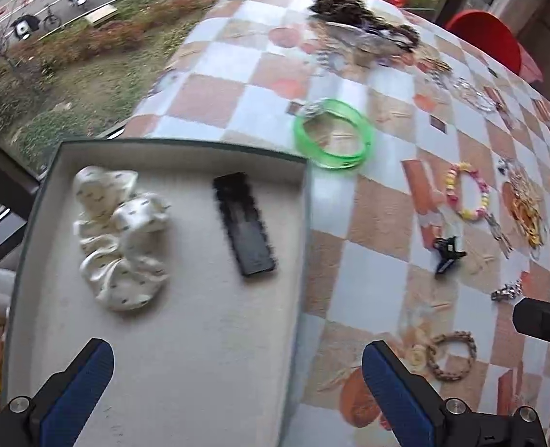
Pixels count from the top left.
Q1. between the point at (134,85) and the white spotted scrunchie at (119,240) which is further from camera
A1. the point at (134,85)

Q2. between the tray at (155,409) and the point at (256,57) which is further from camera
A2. the point at (256,57)

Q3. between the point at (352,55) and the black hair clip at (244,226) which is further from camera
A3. the point at (352,55)

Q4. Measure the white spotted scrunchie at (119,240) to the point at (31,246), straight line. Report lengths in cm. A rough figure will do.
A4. approximately 9 cm

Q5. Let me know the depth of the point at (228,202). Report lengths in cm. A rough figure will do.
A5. approximately 23 cm

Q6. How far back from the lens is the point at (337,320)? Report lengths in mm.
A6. approximately 220 mm

